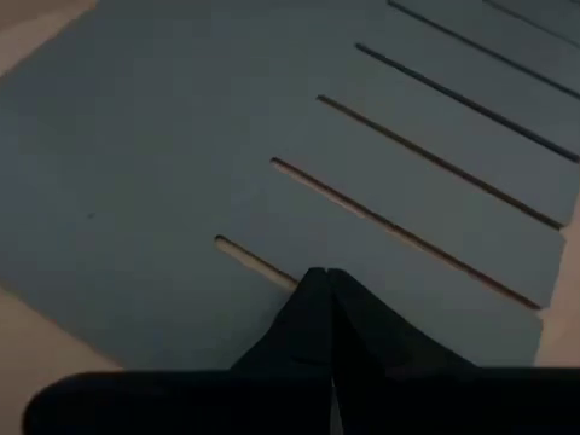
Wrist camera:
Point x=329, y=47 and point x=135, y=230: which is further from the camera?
point x=329, y=47
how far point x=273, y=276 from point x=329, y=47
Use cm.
8.2
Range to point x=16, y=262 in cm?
9.5
